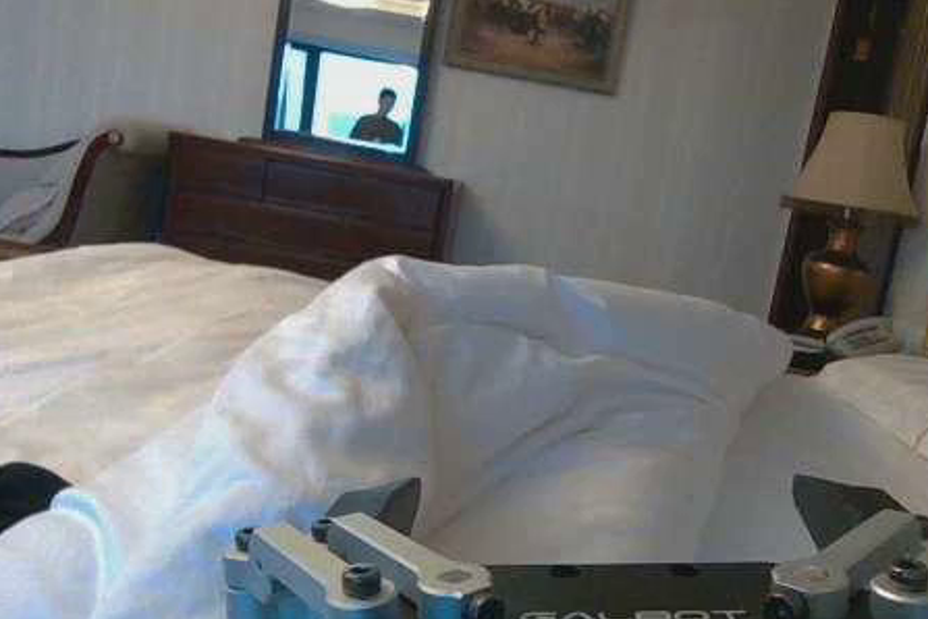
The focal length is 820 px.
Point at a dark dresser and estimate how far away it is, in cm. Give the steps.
Pixel: (250, 202)
Edge pixels: (168, 188), (449, 237)
Size in pixels = √((449 - 168)² + (237 - 188)²) = 285 px
Real size ≈ 115.4 cm
Depth = focal length × real size / size in pixels = 820 × 115.4 / 285 = 332.0 cm
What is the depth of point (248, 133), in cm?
376.8
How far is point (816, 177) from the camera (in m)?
2.578
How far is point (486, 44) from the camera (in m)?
3.742
